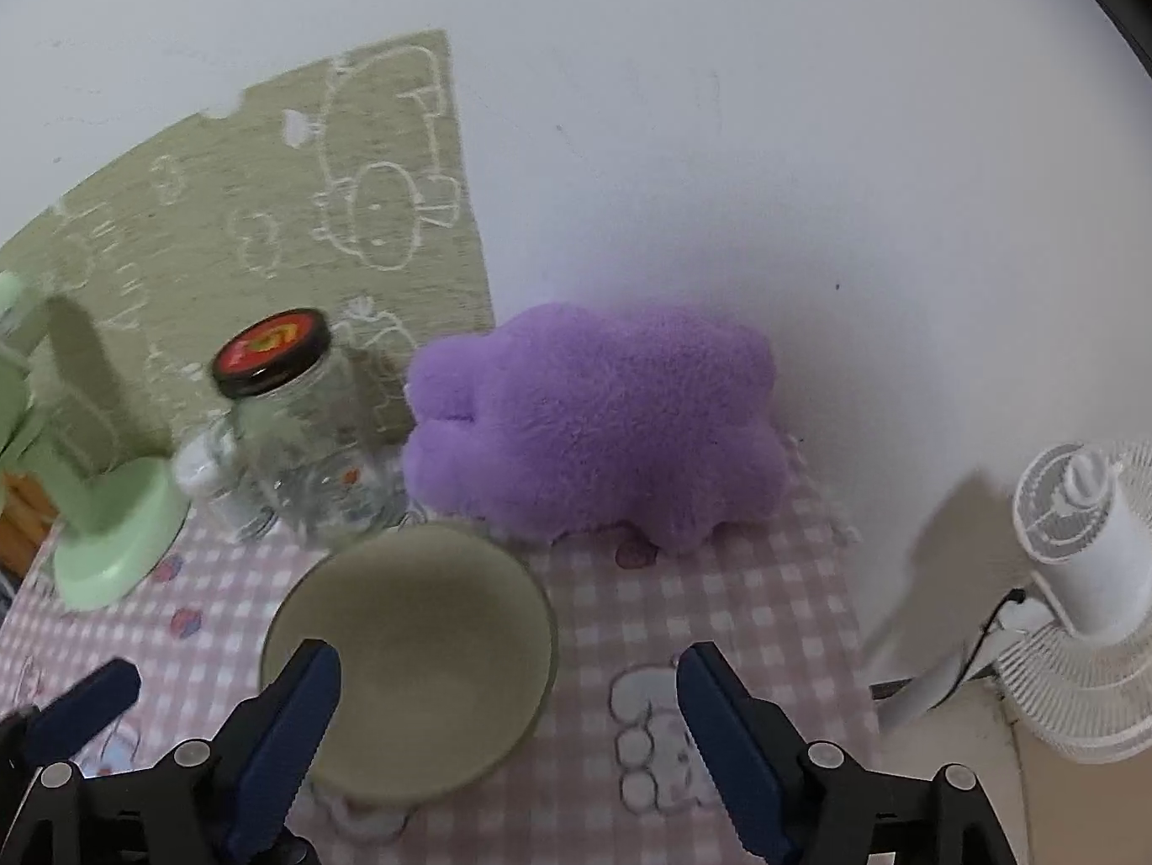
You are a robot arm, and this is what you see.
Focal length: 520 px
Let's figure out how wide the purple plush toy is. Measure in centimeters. 11.9
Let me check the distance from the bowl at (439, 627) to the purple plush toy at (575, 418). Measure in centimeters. 12.2
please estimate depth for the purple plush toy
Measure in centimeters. 25.7
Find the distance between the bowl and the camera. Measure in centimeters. 23.5
